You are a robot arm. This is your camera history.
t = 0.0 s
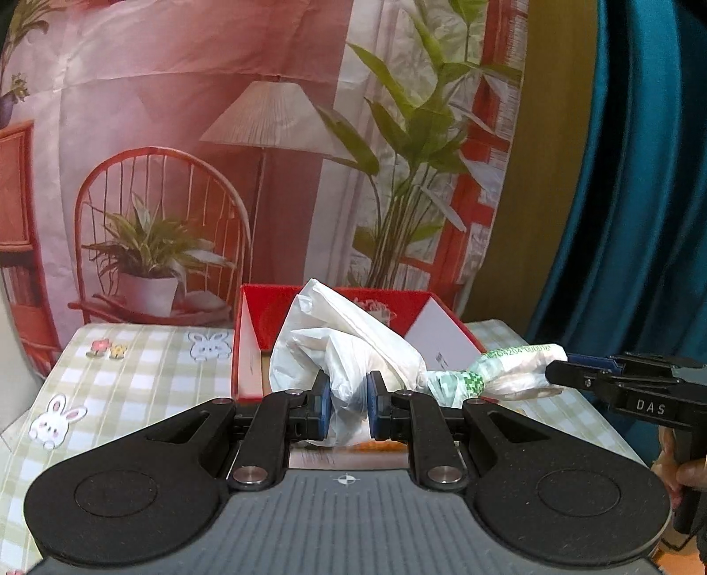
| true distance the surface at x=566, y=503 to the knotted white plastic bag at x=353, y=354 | 10 centimetres. |
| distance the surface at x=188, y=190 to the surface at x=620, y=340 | 87 centimetres. |
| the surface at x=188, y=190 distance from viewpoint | 51 centimetres. |
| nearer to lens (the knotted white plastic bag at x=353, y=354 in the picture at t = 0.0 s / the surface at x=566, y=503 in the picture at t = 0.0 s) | The surface at x=566, y=503 in the picture at t = 0.0 s. |
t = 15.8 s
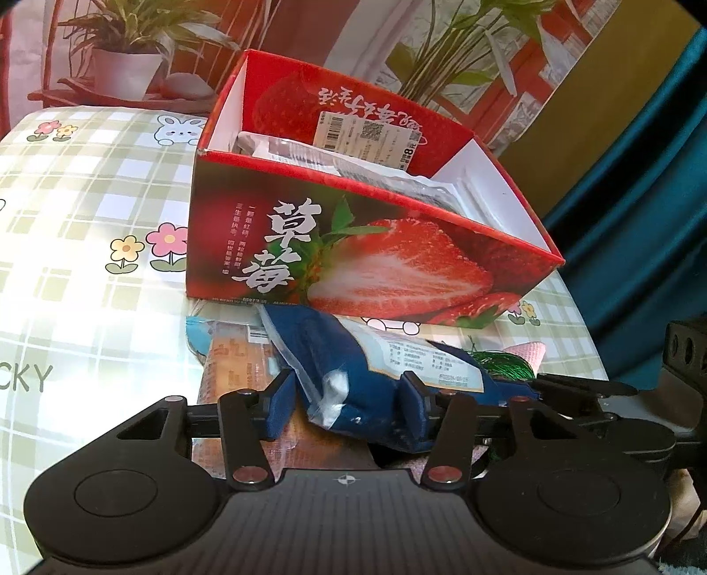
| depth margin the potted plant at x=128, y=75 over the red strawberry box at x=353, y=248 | 14 centimetres. |
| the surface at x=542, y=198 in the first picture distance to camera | 65 centimetres. |
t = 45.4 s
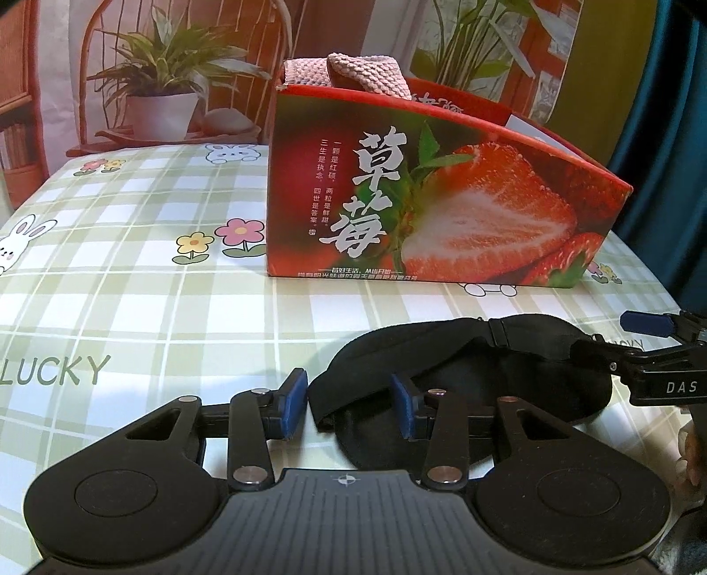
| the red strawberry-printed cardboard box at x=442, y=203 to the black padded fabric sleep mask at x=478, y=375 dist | 10 centimetres. |
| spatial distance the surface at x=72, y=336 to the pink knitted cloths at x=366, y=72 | 23 centimetres. |
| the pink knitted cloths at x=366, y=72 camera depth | 15 centimetres. |
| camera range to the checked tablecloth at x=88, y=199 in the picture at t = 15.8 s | 22 centimetres. |
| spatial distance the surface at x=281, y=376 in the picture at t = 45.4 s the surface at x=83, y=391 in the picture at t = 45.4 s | 11 centimetres. |
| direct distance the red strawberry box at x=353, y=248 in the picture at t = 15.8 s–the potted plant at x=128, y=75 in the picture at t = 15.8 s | 49 centimetres. |
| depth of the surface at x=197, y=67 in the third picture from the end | 41 centimetres. |
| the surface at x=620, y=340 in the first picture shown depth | 49 centimetres. |
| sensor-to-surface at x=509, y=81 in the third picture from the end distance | 51 centimetres. |
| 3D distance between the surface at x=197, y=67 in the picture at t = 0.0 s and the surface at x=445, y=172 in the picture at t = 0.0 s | 51 centimetres. |
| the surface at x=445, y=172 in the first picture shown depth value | 60 centimetres. |
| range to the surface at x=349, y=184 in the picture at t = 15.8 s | 16 centimetres. |
